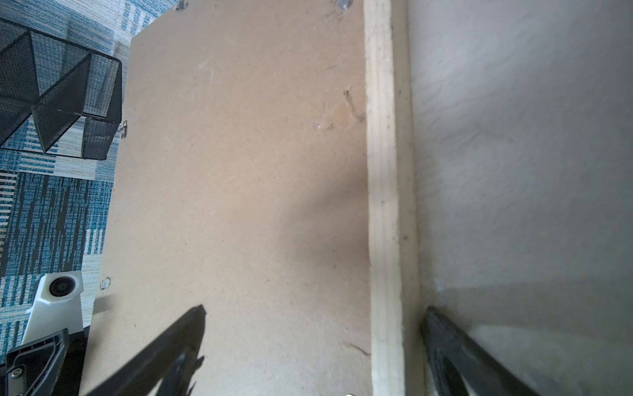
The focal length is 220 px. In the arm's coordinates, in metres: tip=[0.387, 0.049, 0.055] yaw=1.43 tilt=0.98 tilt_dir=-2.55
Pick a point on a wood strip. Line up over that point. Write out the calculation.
Wood strip: at (396, 303)
Spot straight below the gripper: (336, 313)
Error right in the image ≈ 0.030 m
Error up in the image ≈ 0.009 m
Image right, in the arm's axes = (cos(yaw), sin(yaw)) = (cos(1.43), sin(1.43)) = (0.140, 0.990)
Image up, in the arm's axes = (-sin(yaw), cos(yaw)) = (-0.990, 0.140)
Move = error right · image right + error up · image up = 0.030 · (0.140, 0.990) + 0.009 · (-0.990, 0.140) = (-0.005, 0.031) m
Target = tip + move = (0.387, 0.049) + (-0.005, 0.031) = (0.382, 0.080) m
Distance to move = √((-0.005)² + 0.031²) = 0.031 m
Already lined up (within 0.02 m)? 0.031 ≥ 0.02, so no
